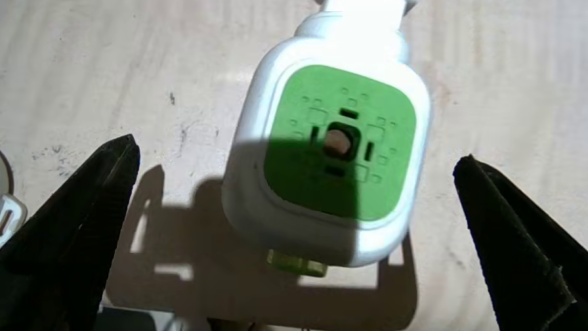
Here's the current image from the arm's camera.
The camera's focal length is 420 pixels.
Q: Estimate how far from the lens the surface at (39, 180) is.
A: 174 mm
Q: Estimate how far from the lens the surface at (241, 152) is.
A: 107 mm
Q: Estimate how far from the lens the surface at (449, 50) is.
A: 208 mm
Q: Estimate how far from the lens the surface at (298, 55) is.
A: 110 mm
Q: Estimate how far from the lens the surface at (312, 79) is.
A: 108 mm
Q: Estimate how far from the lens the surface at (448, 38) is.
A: 208 mm
